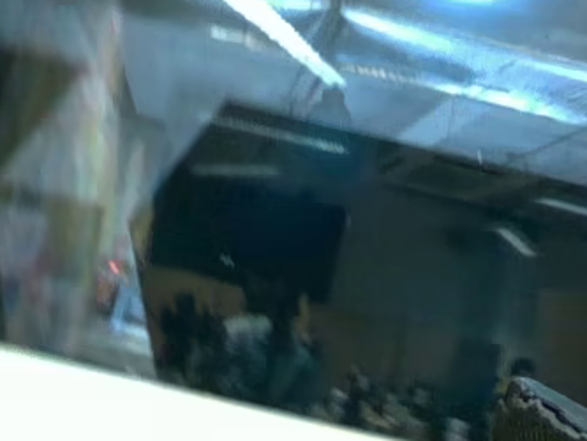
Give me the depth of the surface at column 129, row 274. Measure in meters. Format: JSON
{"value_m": 0.756}
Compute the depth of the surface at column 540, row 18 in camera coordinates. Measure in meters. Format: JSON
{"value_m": 0.929}
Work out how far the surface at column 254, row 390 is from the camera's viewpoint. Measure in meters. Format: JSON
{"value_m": 0.770}
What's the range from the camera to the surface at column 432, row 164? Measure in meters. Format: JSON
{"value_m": 0.866}
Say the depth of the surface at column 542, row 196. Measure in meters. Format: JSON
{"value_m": 0.892}
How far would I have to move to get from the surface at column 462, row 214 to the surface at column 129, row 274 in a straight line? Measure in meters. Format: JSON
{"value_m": 0.482}
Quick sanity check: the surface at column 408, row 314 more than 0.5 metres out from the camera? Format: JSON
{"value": true}
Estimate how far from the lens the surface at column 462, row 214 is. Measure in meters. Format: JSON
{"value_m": 0.866}
